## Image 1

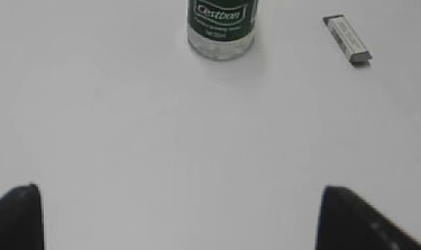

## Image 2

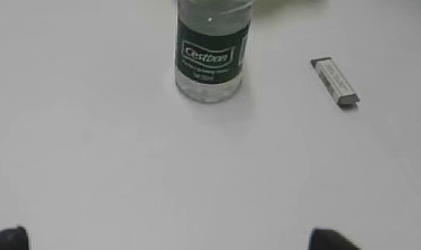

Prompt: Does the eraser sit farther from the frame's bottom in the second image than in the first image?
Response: No

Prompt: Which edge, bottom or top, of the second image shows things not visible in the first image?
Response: Top

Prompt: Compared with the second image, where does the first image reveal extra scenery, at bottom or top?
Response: Bottom

